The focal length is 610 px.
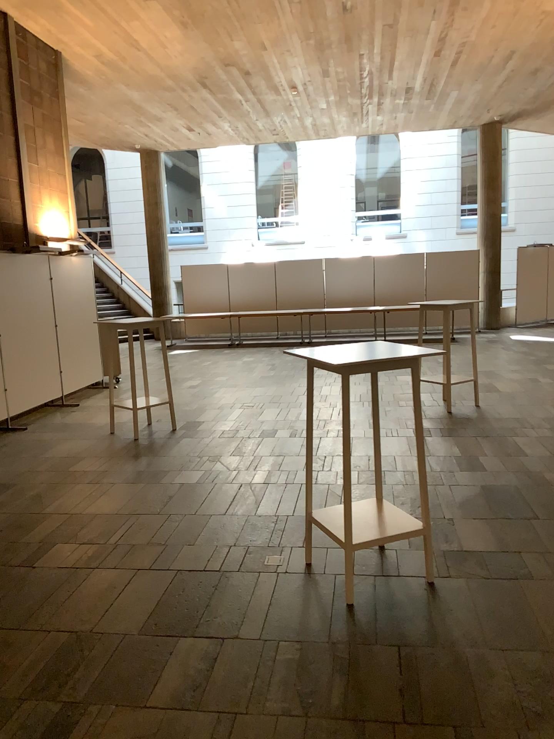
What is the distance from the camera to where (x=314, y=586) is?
3.12 meters

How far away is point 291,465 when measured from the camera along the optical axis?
497 cm

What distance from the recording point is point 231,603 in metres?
2.98

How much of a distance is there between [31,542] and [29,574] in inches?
16.7

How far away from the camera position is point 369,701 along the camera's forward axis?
2258mm

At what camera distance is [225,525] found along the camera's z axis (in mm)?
3902

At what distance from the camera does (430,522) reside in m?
3.76

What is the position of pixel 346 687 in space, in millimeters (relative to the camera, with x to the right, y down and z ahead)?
(268, 1239, 2340)

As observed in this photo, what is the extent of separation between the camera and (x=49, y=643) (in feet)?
8.85

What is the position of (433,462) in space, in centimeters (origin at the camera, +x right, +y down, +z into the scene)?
(126, 81, 493)

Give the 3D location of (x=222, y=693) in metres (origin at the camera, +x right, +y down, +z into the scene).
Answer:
(-0.20, 1.26, 2.34)

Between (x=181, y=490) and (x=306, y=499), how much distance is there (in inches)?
61.2

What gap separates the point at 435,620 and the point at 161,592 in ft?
4.41

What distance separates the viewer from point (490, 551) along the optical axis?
11.0 ft

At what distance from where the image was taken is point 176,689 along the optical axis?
93.3 inches

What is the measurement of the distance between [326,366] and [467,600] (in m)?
1.29
